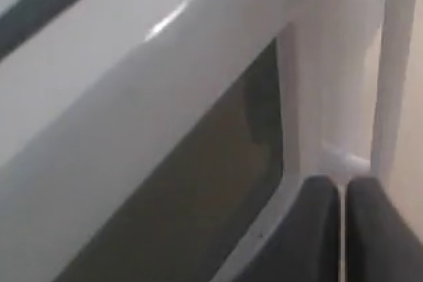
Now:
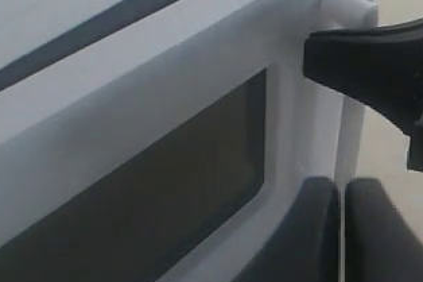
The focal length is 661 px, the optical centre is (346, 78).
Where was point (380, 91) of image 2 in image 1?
moved
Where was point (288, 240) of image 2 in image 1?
on the gripper
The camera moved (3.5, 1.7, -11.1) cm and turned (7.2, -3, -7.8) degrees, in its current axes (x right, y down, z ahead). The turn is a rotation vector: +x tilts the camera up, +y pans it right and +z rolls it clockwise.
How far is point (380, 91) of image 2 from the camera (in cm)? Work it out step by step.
In image 1: it moved, so can't triangulate
Estimated depth ≈ 34.2 cm
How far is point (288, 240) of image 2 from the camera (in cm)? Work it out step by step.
In image 1: it moves with the camera, so can't triangulate
Estimated depth ≈ 9.0 cm
